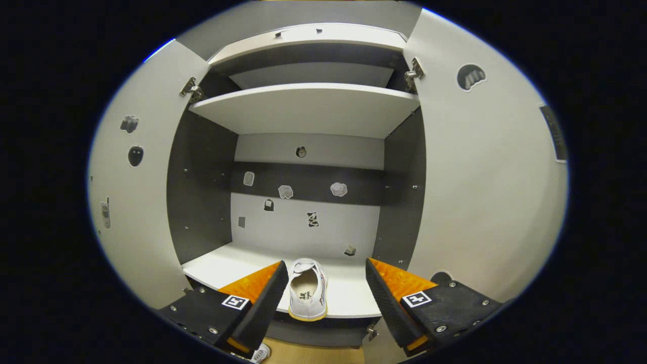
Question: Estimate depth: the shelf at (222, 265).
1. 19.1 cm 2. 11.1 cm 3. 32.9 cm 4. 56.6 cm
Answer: 3

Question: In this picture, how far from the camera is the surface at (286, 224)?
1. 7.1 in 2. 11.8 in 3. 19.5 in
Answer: 3

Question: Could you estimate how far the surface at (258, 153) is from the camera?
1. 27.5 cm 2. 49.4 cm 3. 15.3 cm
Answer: 2

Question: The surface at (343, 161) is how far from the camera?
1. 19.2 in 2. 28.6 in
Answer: 1

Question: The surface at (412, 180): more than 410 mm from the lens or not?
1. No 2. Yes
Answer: 1

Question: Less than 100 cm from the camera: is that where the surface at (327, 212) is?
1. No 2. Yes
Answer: 2

